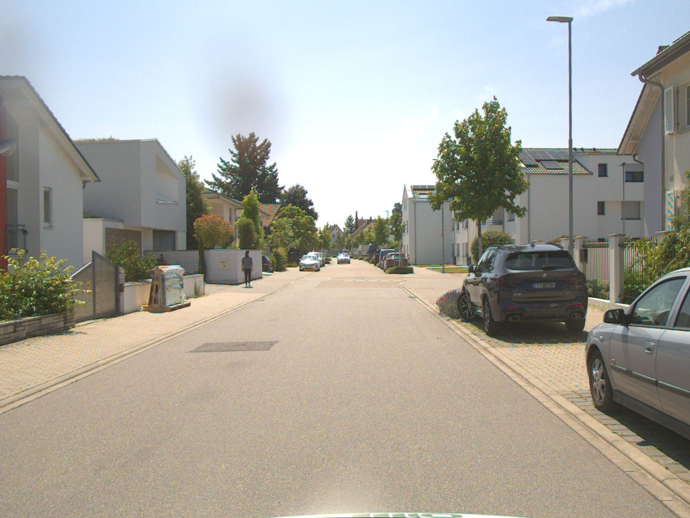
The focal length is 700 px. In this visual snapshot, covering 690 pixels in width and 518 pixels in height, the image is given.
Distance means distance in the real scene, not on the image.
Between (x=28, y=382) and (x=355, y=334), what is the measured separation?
20.8ft

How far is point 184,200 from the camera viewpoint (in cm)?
4313

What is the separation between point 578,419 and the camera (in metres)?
6.73

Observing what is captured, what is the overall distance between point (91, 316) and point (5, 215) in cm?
694

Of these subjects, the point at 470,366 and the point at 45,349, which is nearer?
the point at 470,366

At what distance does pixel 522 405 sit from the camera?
7.34m

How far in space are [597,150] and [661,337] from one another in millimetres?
59340

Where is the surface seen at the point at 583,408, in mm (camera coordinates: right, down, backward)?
(2405, 1436, -6948)

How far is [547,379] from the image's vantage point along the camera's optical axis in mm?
8706

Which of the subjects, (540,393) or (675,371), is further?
(540,393)

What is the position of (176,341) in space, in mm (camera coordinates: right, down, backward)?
(-3231, 1514, -13527)

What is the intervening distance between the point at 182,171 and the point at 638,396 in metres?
42.2

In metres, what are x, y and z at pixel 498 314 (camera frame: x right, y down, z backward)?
(2.84, 0.98, -12.77)

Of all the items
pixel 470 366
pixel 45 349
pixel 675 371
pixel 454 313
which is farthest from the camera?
pixel 454 313

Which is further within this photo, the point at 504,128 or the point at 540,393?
the point at 504,128

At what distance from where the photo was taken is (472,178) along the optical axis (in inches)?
708

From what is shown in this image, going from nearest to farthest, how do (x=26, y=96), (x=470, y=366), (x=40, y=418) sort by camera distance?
(x=40, y=418) → (x=470, y=366) → (x=26, y=96)

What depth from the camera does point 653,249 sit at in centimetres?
1494

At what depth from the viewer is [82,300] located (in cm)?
1606

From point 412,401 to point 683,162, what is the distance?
51.3 ft

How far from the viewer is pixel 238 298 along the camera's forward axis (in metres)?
27.1

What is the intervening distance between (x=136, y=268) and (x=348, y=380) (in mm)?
12963

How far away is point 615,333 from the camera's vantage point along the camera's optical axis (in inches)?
254
